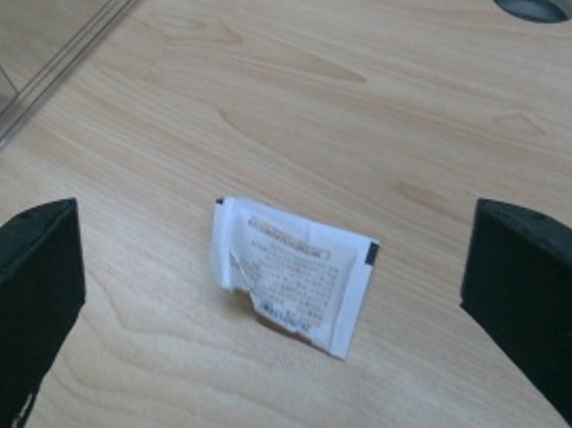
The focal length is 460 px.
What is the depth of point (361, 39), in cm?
24.9
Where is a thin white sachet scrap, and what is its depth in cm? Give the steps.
Pixel: (289, 259)
Edge pixels: (212, 252), (362, 300)
Span in pixels = sqrt((362 - 212)**2 + (300 - 252)**2) = 157 px
Real span ~ 5.9 cm
Distance = focal length * real span / span in pixels = 460 * 5.9 / 157 = 17.3 cm
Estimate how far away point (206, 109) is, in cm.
23.2
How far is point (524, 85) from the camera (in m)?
0.22
